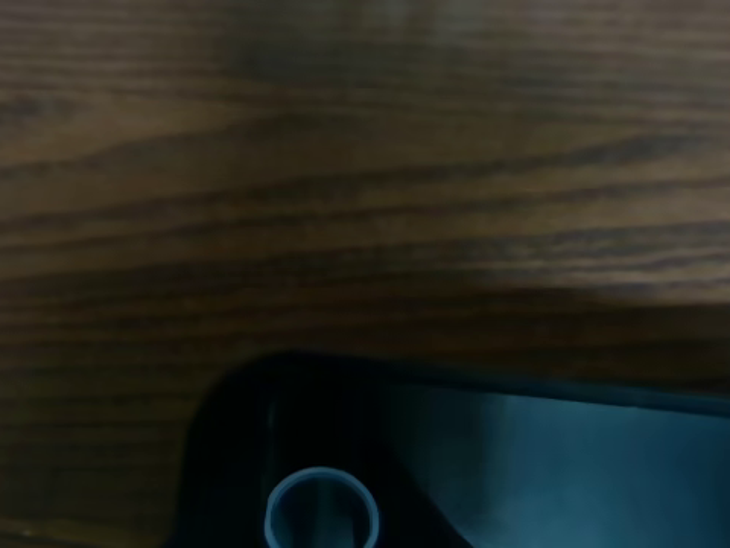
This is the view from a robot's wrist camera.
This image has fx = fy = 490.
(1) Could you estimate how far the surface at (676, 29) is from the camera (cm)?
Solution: approximately 16 centimeters
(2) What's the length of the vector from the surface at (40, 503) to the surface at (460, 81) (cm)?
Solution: approximately 17 centimeters
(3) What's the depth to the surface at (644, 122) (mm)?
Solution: approximately 152 millimeters
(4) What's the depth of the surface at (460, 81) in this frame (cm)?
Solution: approximately 15 centimeters
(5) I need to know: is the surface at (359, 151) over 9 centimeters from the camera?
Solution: yes
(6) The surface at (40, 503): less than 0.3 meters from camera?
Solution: yes
